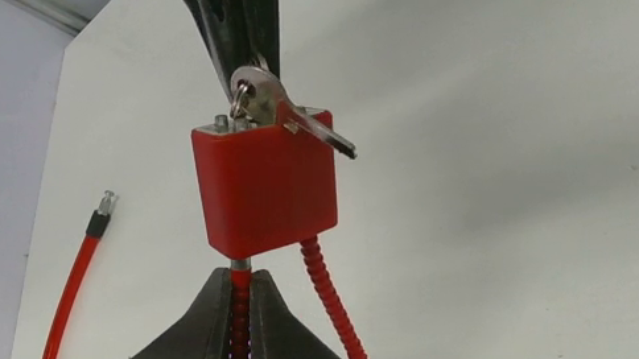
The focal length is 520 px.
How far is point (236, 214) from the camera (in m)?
0.120
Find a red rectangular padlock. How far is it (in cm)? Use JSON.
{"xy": [268, 193], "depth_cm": 12.1}
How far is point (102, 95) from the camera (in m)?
0.609
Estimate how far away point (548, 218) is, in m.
0.212
